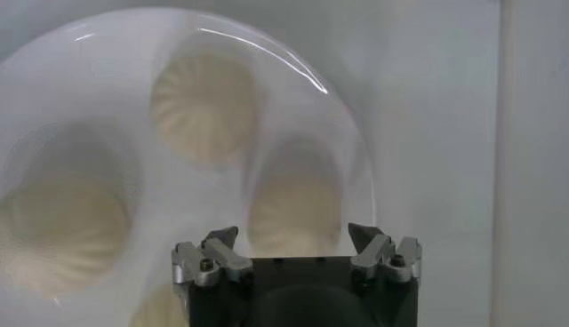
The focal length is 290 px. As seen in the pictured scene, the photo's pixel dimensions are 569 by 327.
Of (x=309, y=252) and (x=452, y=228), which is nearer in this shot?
(x=309, y=252)

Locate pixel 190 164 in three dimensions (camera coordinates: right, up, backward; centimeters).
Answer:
(-7.9, 0.3, -24.2)

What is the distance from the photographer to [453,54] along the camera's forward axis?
30.2cm

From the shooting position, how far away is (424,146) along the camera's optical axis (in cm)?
29.6

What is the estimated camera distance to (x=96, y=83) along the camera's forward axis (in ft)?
0.716

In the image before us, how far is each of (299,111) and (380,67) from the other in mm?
100

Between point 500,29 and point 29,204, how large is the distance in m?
0.461

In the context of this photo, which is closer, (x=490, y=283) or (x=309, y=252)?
(x=309, y=252)

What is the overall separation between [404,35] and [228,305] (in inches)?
11.36

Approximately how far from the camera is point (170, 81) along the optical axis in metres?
0.228

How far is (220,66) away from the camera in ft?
0.772

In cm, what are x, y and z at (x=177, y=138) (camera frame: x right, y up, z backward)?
(-8.7, 2.4, -23.4)

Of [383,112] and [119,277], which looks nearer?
[119,277]

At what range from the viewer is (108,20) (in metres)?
0.208

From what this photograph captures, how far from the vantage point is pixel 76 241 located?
8.15 inches

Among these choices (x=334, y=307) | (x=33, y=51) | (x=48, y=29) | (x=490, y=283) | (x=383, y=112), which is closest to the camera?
(x=334, y=307)

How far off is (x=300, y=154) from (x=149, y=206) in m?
0.132

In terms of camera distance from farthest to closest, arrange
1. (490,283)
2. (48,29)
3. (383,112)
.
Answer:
(490,283), (383,112), (48,29)

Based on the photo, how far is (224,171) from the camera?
9.78 inches

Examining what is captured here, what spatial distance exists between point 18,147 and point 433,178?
355 millimetres

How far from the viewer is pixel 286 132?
0.256 m

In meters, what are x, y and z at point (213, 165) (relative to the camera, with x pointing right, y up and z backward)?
(-0.061, 0.003, -0.247)

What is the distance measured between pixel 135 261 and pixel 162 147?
3.69 inches
